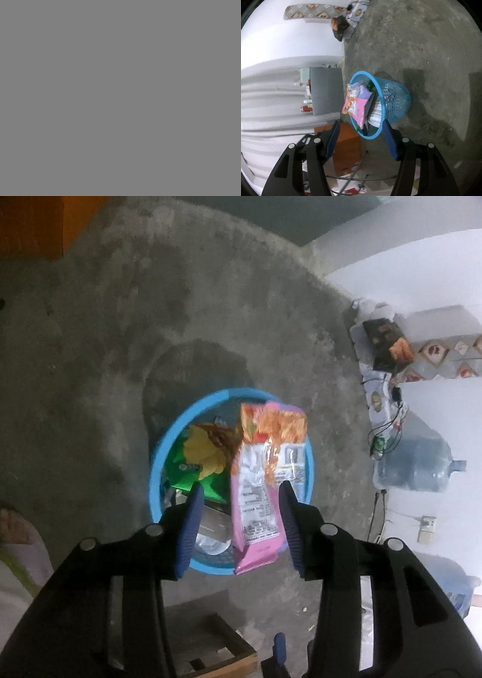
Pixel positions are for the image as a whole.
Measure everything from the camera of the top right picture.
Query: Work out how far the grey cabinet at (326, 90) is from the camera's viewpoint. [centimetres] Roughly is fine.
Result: It's about 104 centimetres away.
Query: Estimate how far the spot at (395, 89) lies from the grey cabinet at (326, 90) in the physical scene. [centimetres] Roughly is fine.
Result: It's about 90 centimetres.
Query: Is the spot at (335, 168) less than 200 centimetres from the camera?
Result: Yes.
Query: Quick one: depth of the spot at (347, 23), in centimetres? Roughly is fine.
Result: Approximately 65 centimetres.
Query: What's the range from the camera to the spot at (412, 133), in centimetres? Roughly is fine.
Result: 37 centimetres, roughly.
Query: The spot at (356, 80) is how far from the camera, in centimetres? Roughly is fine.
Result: Roughly 38 centimetres from the viewpoint.
